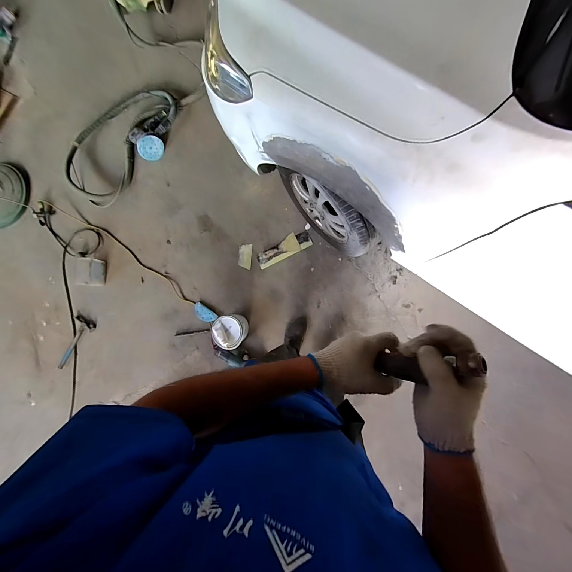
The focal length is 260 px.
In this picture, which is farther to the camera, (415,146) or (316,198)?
(316,198)

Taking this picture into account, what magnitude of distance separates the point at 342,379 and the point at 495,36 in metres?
0.716

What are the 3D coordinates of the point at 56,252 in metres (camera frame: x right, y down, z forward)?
(-1.278, -0.185, 1.421)

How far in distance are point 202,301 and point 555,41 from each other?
144.0cm

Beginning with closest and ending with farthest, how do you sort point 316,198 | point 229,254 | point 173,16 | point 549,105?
point 549,105 → point 316,198 → point 229,254 → point 173,16

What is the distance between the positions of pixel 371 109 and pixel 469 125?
0.202 m

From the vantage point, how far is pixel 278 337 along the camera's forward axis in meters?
1.349

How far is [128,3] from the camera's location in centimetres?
149.1

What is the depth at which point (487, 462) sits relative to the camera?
1243 millimetres

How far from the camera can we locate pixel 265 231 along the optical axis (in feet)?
4.618

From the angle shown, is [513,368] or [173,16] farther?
[173,16]

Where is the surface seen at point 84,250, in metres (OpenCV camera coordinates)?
(-1.124, -0.198, 1.421)

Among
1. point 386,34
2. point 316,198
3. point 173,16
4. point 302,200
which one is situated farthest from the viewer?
point 173,16

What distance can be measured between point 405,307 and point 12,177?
2297mm

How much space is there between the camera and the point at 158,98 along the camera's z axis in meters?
1.493

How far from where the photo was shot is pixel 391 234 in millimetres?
814

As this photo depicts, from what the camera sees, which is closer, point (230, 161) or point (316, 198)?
point (316, 198)

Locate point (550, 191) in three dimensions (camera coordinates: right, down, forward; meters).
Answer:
(0.490, -0.176, 0.476)

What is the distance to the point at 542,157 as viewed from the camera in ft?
1.499

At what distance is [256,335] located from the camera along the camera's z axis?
53.25 inches

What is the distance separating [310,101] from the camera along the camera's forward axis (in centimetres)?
62.4

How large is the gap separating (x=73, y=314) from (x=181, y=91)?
1.536 meters

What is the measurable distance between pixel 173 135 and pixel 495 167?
1.601 metres
